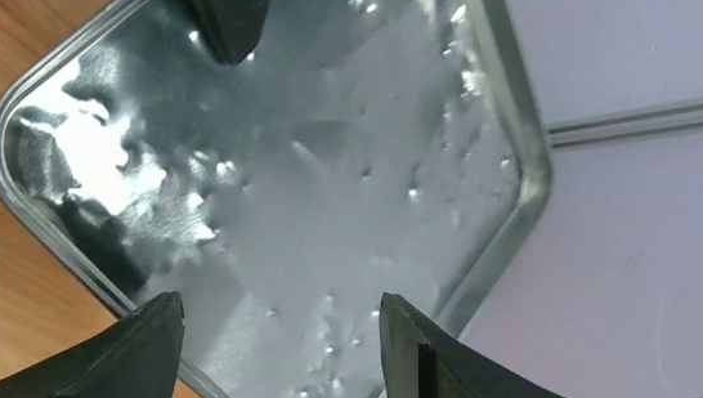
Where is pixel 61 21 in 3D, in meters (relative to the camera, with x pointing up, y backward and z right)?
(0.112, -0.337, -0.182)

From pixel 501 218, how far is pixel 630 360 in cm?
42.2

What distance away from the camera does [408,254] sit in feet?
0.714

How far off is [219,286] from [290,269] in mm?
26

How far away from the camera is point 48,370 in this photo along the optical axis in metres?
0.086

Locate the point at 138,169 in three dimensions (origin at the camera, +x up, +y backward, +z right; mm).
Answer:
(8, -141, -56)

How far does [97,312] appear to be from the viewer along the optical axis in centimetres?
33.5

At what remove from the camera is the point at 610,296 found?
631 mm

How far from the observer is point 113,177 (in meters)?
0.137

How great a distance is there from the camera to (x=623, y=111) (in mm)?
743

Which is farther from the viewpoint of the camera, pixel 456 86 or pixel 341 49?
pixel 456 86

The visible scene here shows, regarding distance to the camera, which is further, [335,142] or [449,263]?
[449,263]

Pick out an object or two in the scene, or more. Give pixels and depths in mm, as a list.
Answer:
- silver lid (301, 211): 180 mm

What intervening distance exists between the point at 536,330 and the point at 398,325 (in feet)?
1.896

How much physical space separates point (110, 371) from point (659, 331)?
0.620 meters

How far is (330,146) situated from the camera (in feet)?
0.611

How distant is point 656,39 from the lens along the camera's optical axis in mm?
647

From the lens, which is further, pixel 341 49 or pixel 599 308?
pixel 599 308
